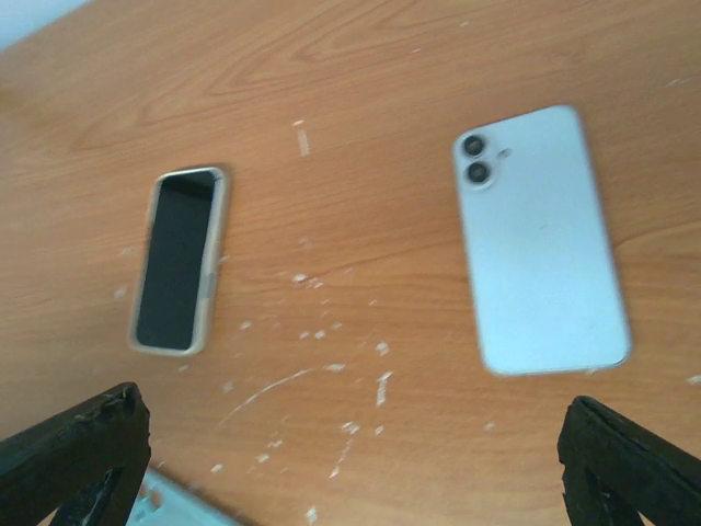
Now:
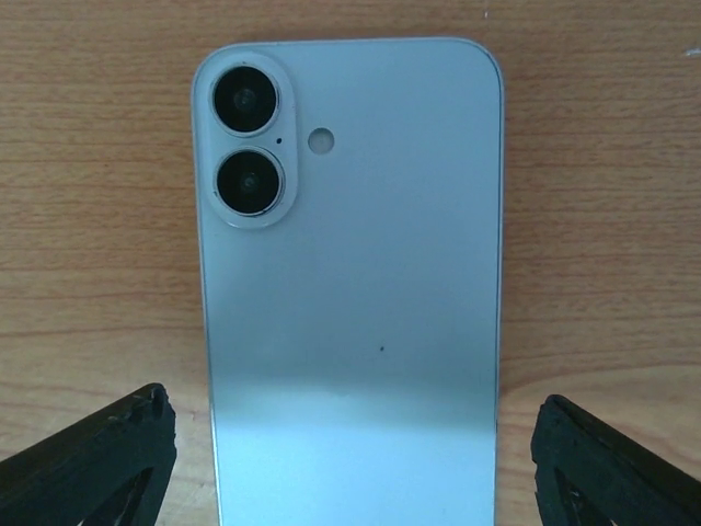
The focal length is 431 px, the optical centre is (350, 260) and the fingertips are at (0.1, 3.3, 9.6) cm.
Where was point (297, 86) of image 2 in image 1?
[493, 136]
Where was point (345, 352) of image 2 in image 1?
[527, 233]
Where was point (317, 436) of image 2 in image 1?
[520, 273]
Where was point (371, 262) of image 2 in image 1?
[533, 194]
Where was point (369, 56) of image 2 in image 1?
[519, 120]
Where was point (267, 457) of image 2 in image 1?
[498, 286]
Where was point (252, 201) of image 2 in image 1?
[479, 179]
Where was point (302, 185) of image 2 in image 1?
[499, 170]
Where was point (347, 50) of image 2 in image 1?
[511, 120]
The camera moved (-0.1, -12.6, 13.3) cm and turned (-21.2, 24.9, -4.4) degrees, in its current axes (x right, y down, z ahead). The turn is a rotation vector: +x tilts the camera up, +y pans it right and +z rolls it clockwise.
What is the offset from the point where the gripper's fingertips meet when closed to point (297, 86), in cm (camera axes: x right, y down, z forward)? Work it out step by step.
Match in image 1: (493, 136)
Lens distortion: small
With the camera's turn undone = (493, 136) rotated by (21.2, -24.9, 4.4) degrees = (324, -49)
Parallax in y = -49 − 86 = -135 px
Pixels from centre = -49 − 260 = -309 px
Depth = (focal length × move down − pixels from centre × move ahead) / parallax = (431 × (-12.6) − (-309) × 13.3) / (-135) = (-5430.6 − (-4109.7)) / (-135) = -1320.9 / (-135) = 9.8 cm
Right of the camera = (x − centre x) × depth / focal length = (297 − 350) × 9.8 / 431 = -1.2 cm
Down from the camera = (y − centre y) × depth / focal length = (86 − 260) × 9.8 / 431 = -4.0 cm
Offset = (right, down, depth) − fingertips = (-1.2, -4.0, 9.8) − (0.1, 3.3, 9.6) = (-1.3, -7.3, 0.2) cm
Between the fingers? no
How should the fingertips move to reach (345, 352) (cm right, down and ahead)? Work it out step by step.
Match in image 1: (527, 233)
Lens distortion: small
With the camera's turn undone = (527, 233) rotated by (21.2, -24.9, 4.4) degrees = (343, 75)
Parallax in y = 75 − 352 = -277 px
Pixels from centre = 75 − 260 = -185 px
Depth = (focal length × move down − pixels from centre × move ahead) / parallax = (431 × (-12.6) − (-185) × 13.3) / (-277) = (-5430.6 − (-2460.5)) / (-277) = -2970.1 / (-277) = 10.7 cm
Right of the camera = (x − centre x) × depth / focal length = (345 − 350) × 10.7 / 431 = -0.1 cm
Down from the camera = (y − centre y) × depth / focal length = (352 − 260) × 10.7 / 431 = 2.3 cm
Offset = (right, down, depth) − fingertips = (-0.1, 2.3, 10.7) − (0.1, 3.3, 9.6) = (-0.2, -1.0, 1.1) cm
Between the fingers? maybe
